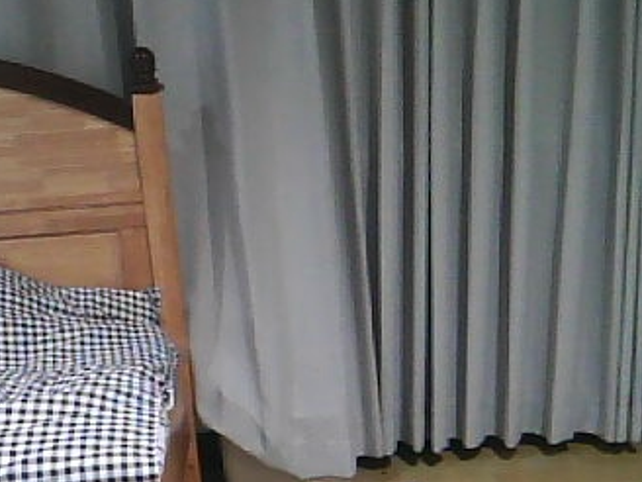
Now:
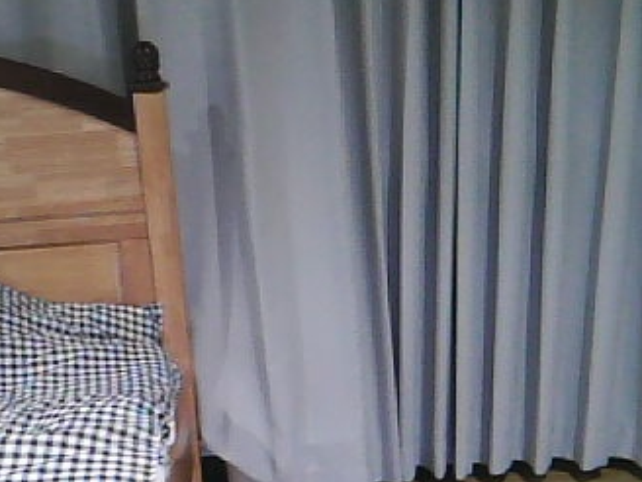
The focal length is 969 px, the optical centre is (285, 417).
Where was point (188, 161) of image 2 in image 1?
[183, 157]
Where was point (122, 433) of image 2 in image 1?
[127, 395]
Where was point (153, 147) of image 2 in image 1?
[150, 144]
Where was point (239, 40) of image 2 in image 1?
[229, 45]
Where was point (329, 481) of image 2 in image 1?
[315, 452]
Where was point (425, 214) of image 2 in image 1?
[402, 206]
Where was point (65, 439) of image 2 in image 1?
[78, 399]
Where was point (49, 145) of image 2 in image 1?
[56, 142]
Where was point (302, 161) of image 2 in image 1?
[288, 157]
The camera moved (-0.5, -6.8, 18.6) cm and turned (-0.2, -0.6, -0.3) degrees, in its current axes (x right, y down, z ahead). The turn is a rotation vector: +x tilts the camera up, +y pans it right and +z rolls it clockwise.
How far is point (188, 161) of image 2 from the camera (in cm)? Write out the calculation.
Same point in image 1: (183, 157)
Lens distortion: small
Corrected for the turn = (183, 157) rotated by (0.2, 0.6, 0.3) degrees = (195, 153)
Parallax in y = 153 - 161 = -8 px, too small to triangulate
Estimated depth ≈ 217.8 cm
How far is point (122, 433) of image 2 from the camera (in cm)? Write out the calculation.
Same point in image 1: (127, 395)
Lens distortion: small
Corrected for the turn = (127, 395) rotated by (0.2, 0.6, 0.3) degrees = (138, 391)
Parallax in y = 391 - 433 = -42 px
Pixels from centre = 391 - 417 = -26 px
Depth = (focal length · move down - pixels from centre · move ahead) / parallax = (969 · (-6.8) - (-26) · 18.6) / (-42) = (-6589.2 - (-483.6)) / (-42) = -6105.6 / (-42) = 145.4 cm
